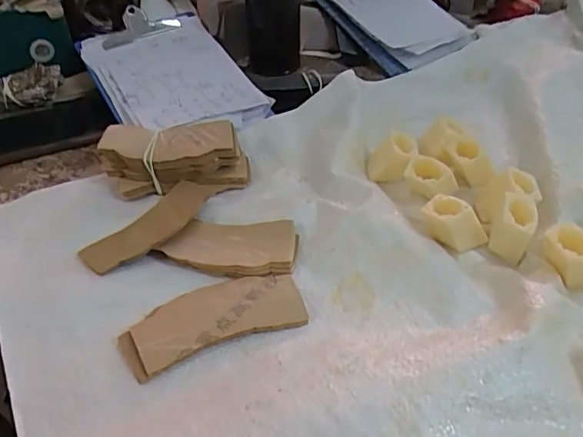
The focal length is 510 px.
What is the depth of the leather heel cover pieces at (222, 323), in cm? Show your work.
Edge pixels: (121, 354), (298, 289)
True span ≈ 12.6 cm
Span in the image = √((298 - 121)² + (354 - 289)²) = 189 px
Depth = focal length × true span / span in the image = 510 × 12.6 / 189 = 34.0 cm
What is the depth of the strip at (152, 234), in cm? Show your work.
Edge pixels: (94, 271), (219, 185)
True span ≈ 12.1 cm
Span in the image = √((219 - 94)² + (271 - 185)²) = 152 px
Depth = focal length × true span / span in the image = 510 × 12.1 / 152 = 40.6 cm
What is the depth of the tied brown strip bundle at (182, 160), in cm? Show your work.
Edge pixels: (101, 163), (240, 147)
True span ≈ 12.4 cm
Span in the image = √((240 - 101)² + (163 - 147)²) = 140 px
Depth = focal length × true span / span in the image = 510 × 12.4 / 140 = 45.2 cm
